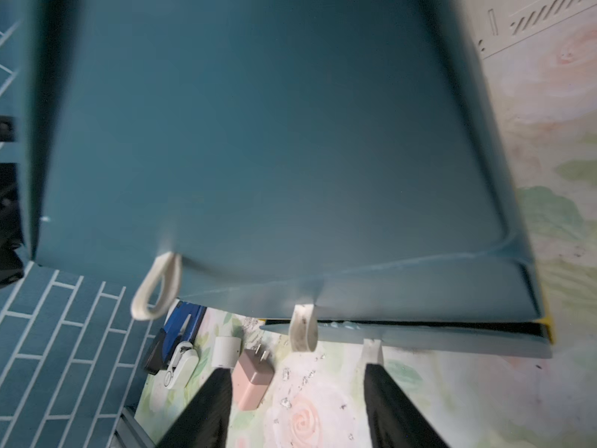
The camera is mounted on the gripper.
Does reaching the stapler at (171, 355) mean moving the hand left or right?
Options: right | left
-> left
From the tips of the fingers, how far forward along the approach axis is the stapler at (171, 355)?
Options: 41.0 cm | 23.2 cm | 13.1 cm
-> 23.2 cm
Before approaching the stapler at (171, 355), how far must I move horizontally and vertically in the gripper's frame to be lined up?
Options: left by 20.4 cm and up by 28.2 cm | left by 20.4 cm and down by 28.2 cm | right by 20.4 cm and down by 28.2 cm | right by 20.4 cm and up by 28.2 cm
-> left by 20.4 cm and down by 28.2 cm
